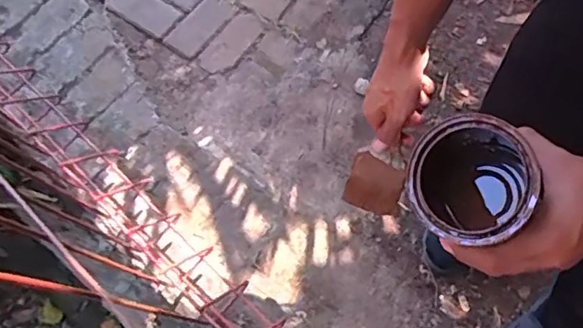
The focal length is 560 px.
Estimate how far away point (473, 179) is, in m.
0.467
